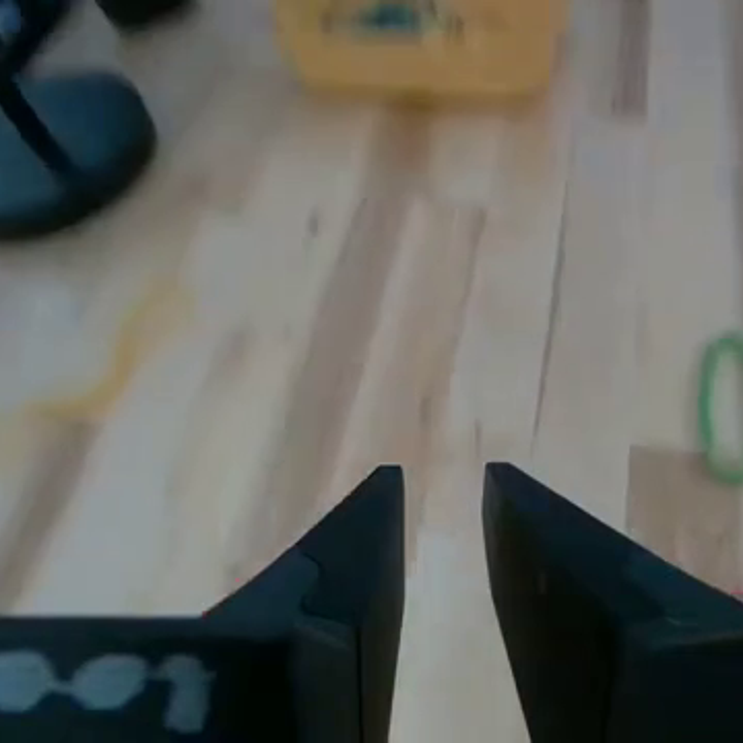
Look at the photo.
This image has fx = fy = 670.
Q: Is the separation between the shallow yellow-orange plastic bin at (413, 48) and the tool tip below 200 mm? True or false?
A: False.
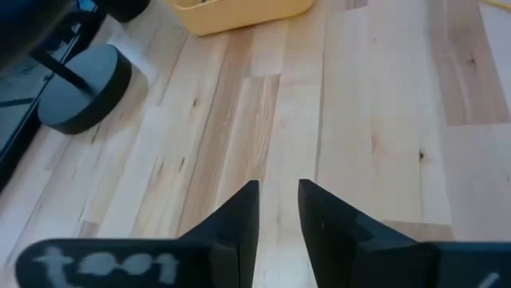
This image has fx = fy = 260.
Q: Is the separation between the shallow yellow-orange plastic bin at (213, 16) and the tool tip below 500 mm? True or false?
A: True.
